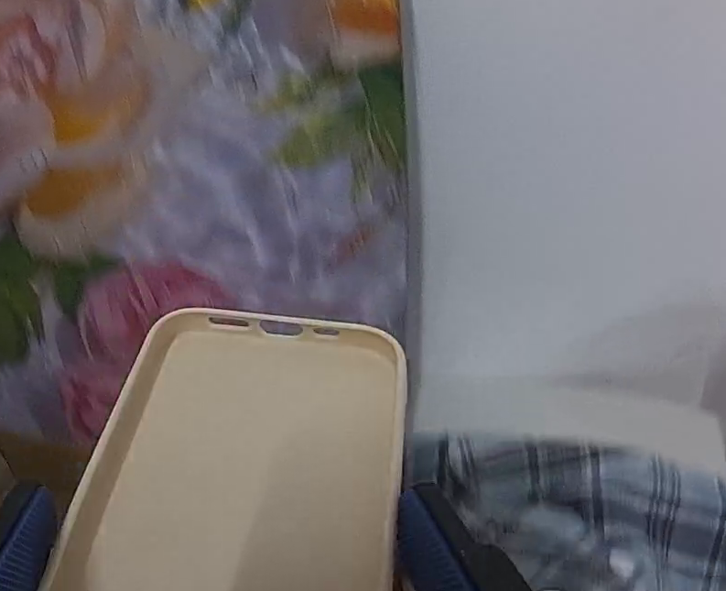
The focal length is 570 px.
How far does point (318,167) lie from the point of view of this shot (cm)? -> 23.7cm
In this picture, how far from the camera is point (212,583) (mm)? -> 97mm
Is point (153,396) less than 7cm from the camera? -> no
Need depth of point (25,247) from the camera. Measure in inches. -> 10.4in
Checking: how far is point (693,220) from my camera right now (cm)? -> 31.6cm
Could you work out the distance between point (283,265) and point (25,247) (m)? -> 0.147m
